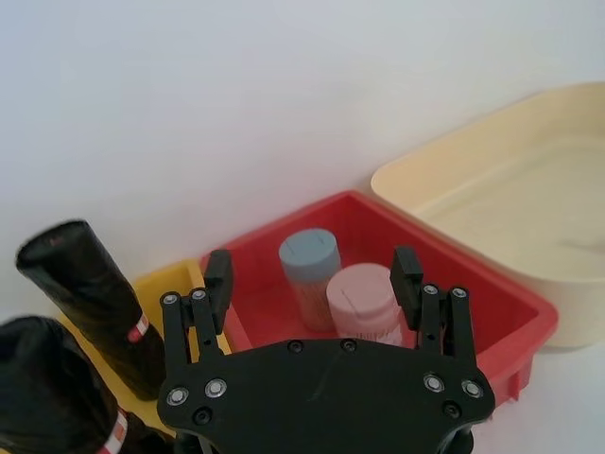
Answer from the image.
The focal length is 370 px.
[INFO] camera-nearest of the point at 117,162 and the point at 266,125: The point at 117,162.
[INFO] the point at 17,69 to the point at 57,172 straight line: 3.0 inches.
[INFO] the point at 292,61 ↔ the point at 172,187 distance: 6.4 inches.
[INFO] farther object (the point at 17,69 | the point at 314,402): The point at 17,69.
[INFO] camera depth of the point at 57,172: 11.6 inches.
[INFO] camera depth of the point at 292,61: 13.9 inches.
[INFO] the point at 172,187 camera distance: 13.4 inches.
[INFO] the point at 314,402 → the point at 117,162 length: 11.2 inches.
